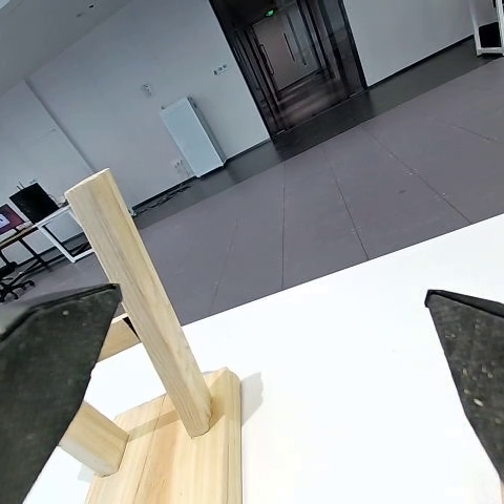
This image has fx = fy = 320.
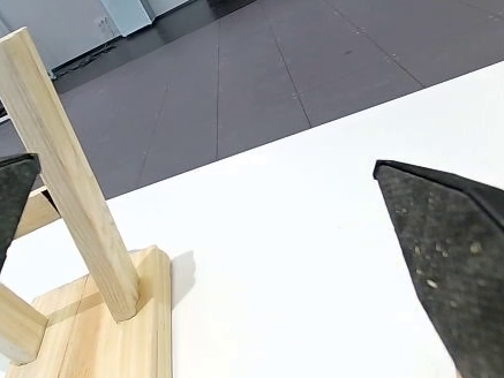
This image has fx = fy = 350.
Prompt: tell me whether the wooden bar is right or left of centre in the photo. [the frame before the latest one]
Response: Left.

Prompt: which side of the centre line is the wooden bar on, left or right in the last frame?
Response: Left.

